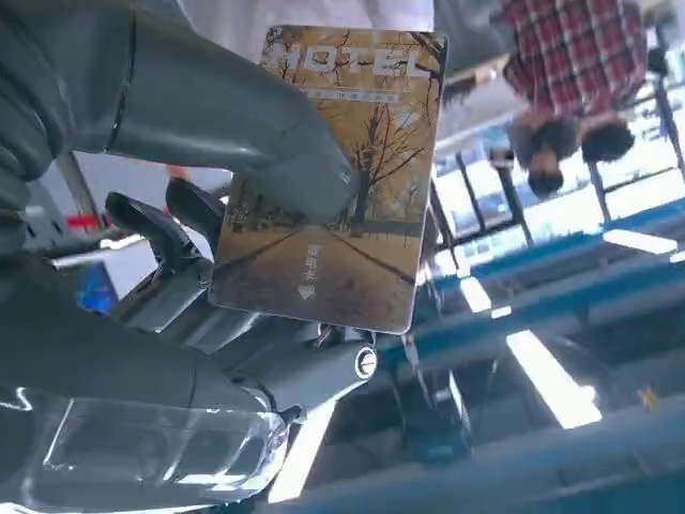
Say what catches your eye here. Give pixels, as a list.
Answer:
- thin rectangular hotel key card (384, 189)

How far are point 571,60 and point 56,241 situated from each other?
1.891m

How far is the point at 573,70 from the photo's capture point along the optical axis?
5.754 ft

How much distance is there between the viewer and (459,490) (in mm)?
2267

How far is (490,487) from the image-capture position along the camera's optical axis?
2229 millimetres

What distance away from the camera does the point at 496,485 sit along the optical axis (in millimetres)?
2219

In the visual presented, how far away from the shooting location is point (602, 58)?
1.701 metres

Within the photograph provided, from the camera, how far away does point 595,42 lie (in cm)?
168.9

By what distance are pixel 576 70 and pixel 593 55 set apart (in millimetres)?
72

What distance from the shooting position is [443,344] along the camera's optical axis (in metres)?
3.931

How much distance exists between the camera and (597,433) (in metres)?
2.069

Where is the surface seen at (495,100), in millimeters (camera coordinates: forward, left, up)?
(2749, -906, 933)

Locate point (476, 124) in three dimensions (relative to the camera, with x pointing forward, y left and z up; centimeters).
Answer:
(279.8, -81.1, 80.0)
